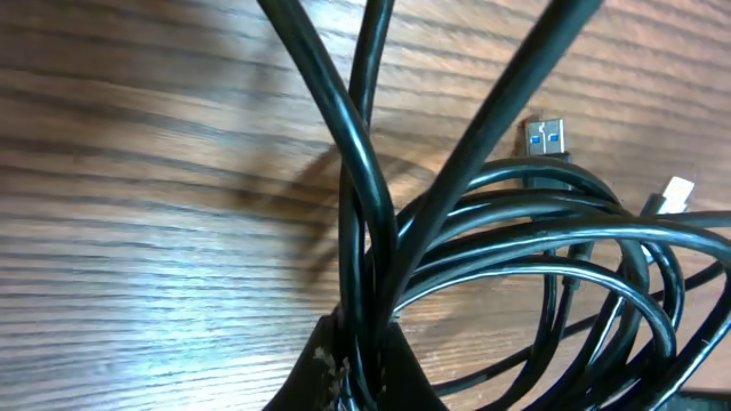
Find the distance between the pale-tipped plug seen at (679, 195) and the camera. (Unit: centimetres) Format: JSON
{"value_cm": 21.1}
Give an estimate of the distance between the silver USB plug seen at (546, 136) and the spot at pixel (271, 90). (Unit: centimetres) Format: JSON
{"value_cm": 10.1}
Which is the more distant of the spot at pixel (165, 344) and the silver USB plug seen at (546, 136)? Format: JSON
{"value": "silver USB plug seen at (546, 136)"}
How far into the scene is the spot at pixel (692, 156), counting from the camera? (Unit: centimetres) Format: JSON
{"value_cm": 19.9}
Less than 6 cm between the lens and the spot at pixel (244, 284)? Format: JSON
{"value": false}
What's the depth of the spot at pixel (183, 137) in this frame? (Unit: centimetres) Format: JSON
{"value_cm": 8.9}
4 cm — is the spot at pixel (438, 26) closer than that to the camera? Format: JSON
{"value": false}
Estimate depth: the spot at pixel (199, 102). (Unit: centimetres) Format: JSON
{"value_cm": 8.8}
